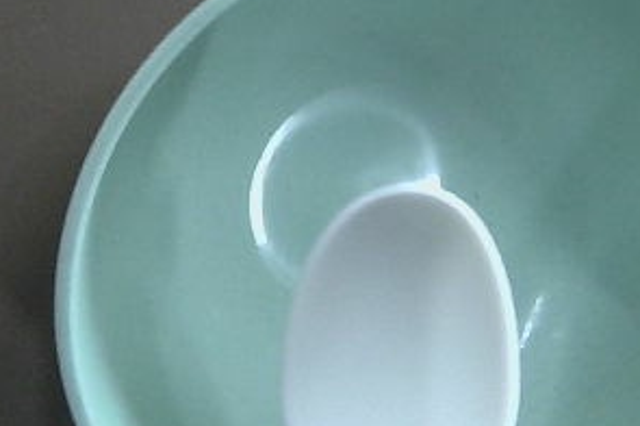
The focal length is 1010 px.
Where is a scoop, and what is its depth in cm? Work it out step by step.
Location: (402, 353)
Endpoints: (283, 386), (517, 386)
Span in pixels = 517 − 283 = 234 px
Actual span ≈ 3.6 cm
Depth = focal length × actual span / span in pixels = 1010 × 3.6 / 234 = 15.5 cm
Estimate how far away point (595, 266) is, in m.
0.23
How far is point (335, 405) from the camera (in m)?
0.15
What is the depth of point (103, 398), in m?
0.18
